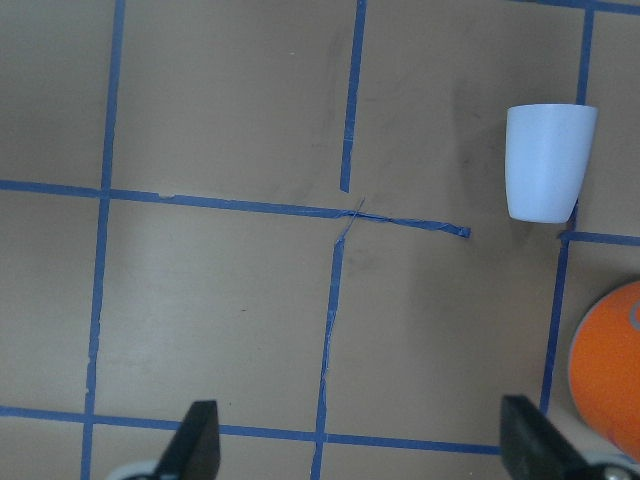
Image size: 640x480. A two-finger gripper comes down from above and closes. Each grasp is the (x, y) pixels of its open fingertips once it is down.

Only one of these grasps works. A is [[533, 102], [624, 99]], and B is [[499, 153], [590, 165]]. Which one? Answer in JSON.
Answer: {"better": "B", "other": "slips"}

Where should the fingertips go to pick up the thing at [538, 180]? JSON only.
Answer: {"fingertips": [[500, 164], [589, 168]]}

